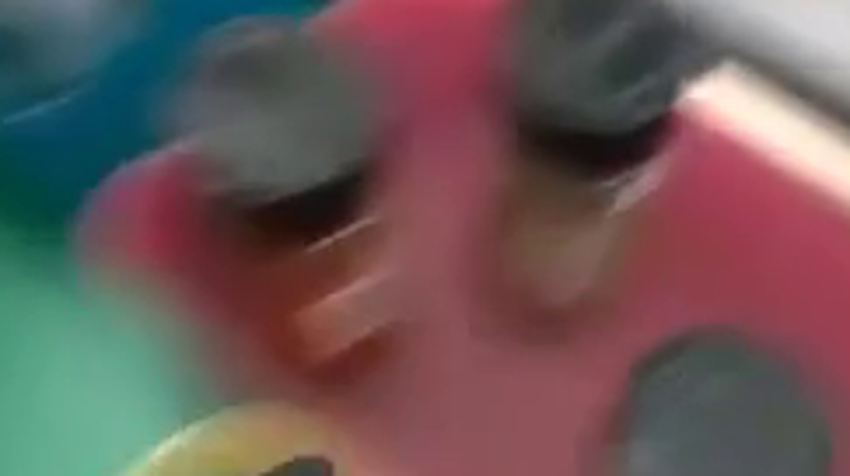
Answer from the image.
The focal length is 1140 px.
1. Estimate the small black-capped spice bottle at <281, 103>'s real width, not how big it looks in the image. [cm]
roughly 3.3 cm
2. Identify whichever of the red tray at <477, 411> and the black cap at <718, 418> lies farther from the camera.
the red tray
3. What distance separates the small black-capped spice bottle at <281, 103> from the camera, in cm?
roughly 22.3 cm
